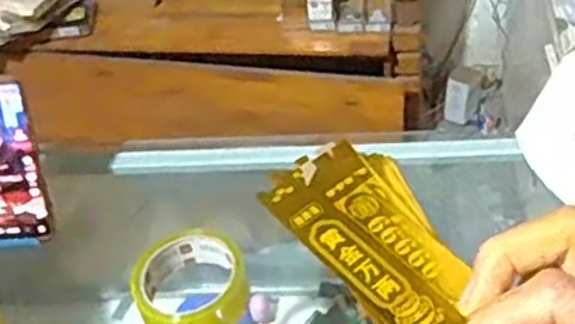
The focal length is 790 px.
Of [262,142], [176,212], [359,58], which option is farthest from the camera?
[359,58]

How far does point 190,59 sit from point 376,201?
110.4 centimetres

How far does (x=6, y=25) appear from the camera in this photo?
1.621 metres

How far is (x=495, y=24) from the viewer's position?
6.112 feet

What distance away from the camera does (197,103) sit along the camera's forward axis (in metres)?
1.666

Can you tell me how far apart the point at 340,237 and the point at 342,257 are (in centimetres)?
2.1

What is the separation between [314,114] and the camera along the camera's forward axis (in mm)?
1658

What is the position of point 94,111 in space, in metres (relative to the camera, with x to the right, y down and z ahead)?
(-0.398, -0.106, 1.687)

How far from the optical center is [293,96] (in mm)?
1656

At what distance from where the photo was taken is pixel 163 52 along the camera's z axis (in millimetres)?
1720

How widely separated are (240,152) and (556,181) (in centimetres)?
31.3

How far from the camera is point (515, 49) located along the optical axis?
1.888m

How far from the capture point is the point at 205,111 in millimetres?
1683

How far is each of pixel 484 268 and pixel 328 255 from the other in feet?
1.279

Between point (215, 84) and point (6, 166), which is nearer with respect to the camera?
point (6, 166)

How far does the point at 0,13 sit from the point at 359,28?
721 millimetres

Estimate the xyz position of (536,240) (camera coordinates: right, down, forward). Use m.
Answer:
(0.085, 0.027, 0.266)

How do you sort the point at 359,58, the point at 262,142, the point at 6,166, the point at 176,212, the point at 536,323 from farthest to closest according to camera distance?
the point at 359,58
the point at 176,212
the point at 262,142
the point at 6,166
the point at 536,323

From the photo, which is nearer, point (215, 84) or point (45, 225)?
point (45, 225)

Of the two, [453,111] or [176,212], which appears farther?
[453,111]

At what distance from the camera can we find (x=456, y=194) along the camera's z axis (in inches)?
68.41

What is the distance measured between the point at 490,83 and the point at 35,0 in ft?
3.512

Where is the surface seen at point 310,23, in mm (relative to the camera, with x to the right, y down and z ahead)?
(47, -285, 1620)
